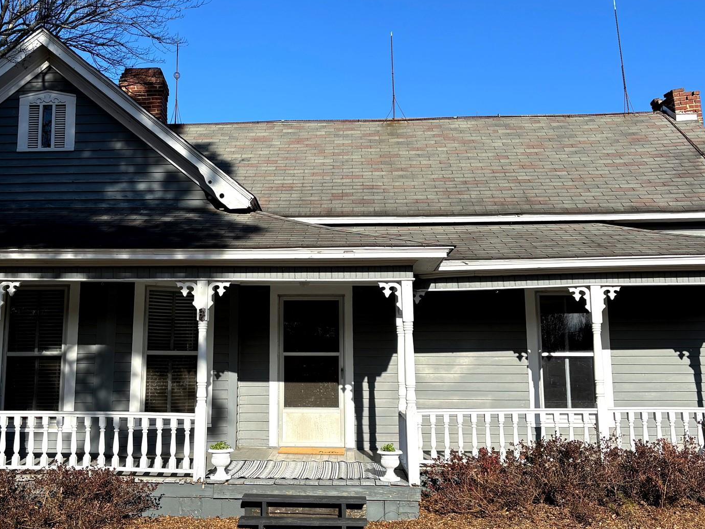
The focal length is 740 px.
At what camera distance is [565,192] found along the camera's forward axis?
1238 cm

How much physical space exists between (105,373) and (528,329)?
20.2 feet

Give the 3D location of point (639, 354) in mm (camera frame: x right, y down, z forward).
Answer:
(4184, 1311, 11266)

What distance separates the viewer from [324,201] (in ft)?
39.6

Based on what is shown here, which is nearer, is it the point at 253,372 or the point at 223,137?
the point at 253,372

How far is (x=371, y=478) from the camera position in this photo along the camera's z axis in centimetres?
866

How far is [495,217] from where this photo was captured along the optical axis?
38.8 feet

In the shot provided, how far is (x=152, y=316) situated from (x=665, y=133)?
33.6 ft

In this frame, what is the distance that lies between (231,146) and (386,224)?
4.30m

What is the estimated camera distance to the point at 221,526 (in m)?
8.13

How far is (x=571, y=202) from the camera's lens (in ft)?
39.7

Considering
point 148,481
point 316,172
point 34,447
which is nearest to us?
point 148,481

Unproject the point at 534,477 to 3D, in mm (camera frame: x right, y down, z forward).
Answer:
(2034, 2400, 8597)

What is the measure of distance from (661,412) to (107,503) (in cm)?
705

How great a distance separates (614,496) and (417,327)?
3609 millimetres

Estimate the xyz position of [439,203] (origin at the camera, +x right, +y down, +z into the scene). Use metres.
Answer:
(1.39, -0.99, 12.05)

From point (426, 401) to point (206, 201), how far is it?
4.42 metres

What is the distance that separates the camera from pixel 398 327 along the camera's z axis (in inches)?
358

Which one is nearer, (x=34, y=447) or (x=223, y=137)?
(x=34, y=447)

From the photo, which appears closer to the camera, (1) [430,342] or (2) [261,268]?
(2) [261,268]

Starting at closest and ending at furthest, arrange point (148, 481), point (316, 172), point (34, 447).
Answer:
point (148, 481)
point (34, 447)
point (316, 172)

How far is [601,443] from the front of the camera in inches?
369

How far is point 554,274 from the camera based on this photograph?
393 inches
